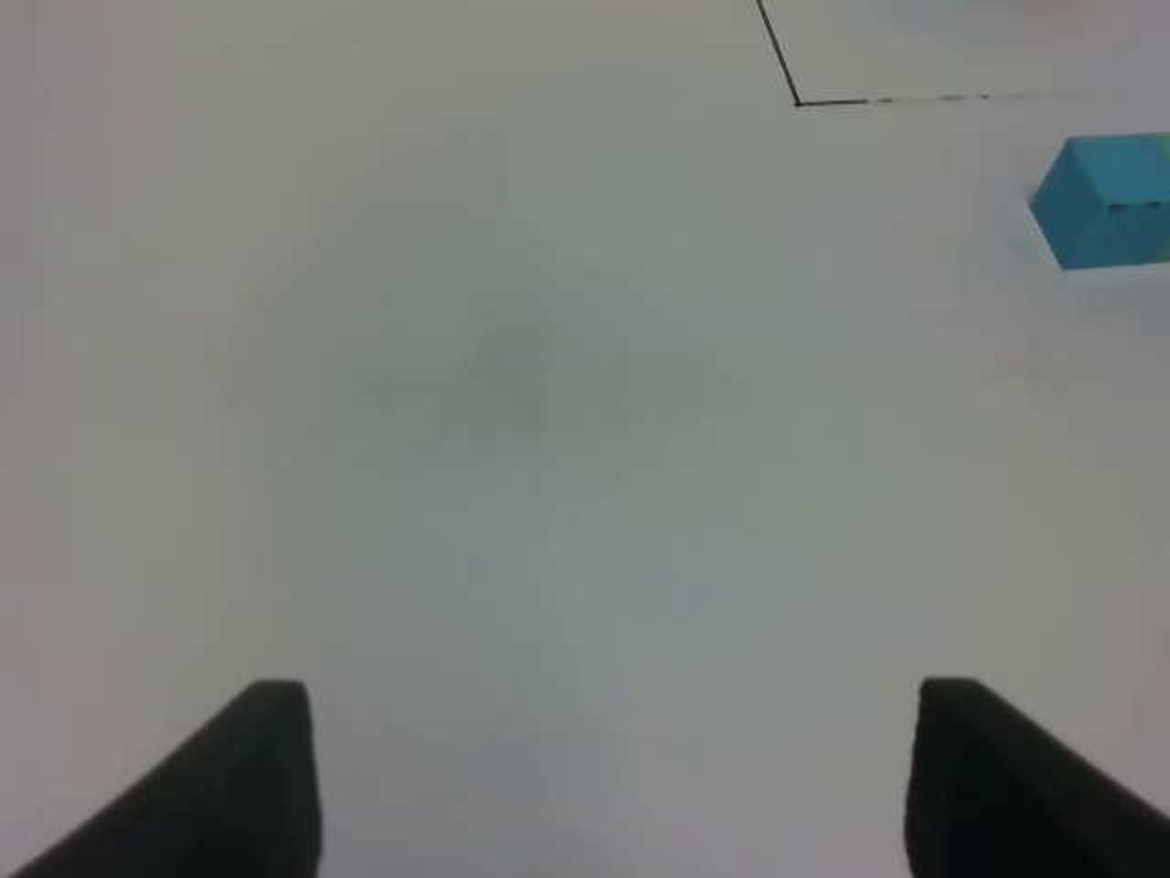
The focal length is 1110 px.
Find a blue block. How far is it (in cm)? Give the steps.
Pixel: (1103, 200)
Opposite edges: (1100, 138), (1100, 266)
Apparent size = 266 - 138 = 128 px
Actual size ≈ 5.3 cm
Distance from the camera = focal length * actual size / apparent size = 1110 * 5.3 / 128 = 46.0 cm
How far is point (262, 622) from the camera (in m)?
0.37
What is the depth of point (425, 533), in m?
0.39
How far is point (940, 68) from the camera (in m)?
0.54
